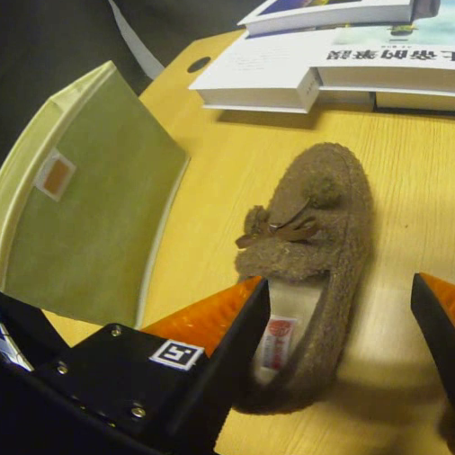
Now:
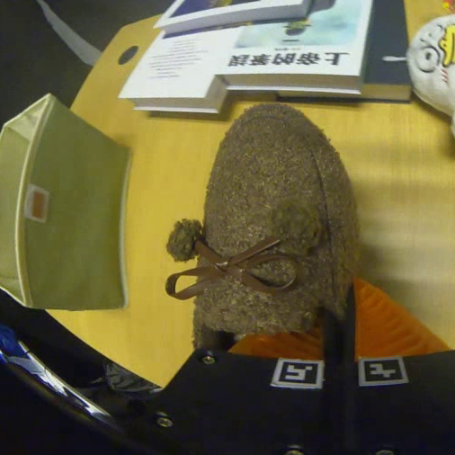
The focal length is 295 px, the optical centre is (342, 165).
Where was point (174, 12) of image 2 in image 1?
[262, 11]
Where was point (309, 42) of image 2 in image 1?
[420, 42]
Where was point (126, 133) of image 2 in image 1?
[186, 137]
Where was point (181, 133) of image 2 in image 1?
[254, 139]
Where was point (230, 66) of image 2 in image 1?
[329, 59]
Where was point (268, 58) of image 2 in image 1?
[375, 54]
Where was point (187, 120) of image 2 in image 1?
[264, 127]
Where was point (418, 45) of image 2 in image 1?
out of view
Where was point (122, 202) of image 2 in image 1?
[166, 209]
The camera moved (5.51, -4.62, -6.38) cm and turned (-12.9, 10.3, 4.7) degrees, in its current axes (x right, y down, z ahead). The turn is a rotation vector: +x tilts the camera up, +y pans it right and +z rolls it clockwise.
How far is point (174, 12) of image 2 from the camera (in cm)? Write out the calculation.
Match in image 1: (262, 11)
Lens distortion: too large to triangulate
Depth by eye ≈ 33.3 cm
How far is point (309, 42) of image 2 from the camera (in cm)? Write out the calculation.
Match in image 1: (420, 42)
Lens distortion: too large to triangulate
Depth by eye ≈ 29.4 cm
